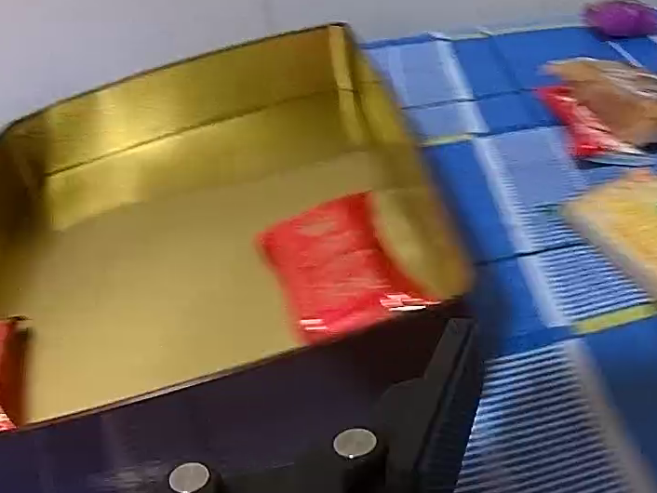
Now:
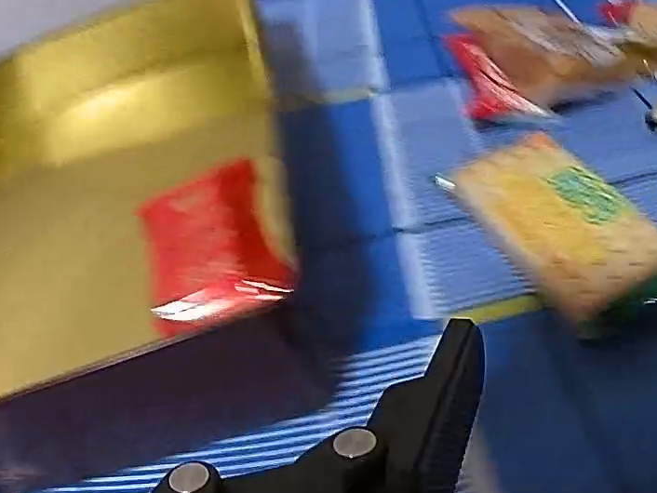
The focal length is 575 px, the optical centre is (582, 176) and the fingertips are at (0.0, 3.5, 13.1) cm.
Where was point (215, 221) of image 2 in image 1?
[350, 244]
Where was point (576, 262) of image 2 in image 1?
out of view
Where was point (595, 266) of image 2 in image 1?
out of view
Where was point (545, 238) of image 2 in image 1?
out of view
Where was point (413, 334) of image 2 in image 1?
[548, 339]
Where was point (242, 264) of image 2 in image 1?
[384, 280]
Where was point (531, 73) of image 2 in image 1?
[624, 118]
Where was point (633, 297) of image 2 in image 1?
out of view
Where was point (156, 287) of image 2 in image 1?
[295, 301]
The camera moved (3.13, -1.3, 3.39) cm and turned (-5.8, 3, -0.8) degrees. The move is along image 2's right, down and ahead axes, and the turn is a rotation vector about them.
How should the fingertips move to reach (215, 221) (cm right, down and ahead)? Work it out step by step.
Match in image 1: (350, 244)
Lens distortion: too large to triangulate
Estimated depth ~ 18.5 cm
Right of the camera ~ -13.9 cm
Down from the camera ~ 1.7 cm
From the fingertips = (right, down, depth) - fingertips = (-13.9, 1.7, 18.5) - (0.0, 3.5, 13.1) = (-13.9, -1.8, 5.4) cm
Between the fingers? no
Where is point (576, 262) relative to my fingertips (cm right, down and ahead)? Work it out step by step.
Match in image 1: out of view, so can't triangulate
Estimated depth ~ 18.6 cm
Right of the camera = (x - centre x) * depth / focal length = (576 - 582) * 18.6 / 575 = -0.2 cm
Down from the camera = (y - centre y) * depth / focal length = (262 - 176) * 18.6 / 575 = 2.8 cm
From the fingertips = (right, down, depth) - fingertips = (-0.2, 2.8, 18.6) - (0.0, 3.5, 13.1) = (-0.2, -0.7, 5.5) cm
Between the fingers? no
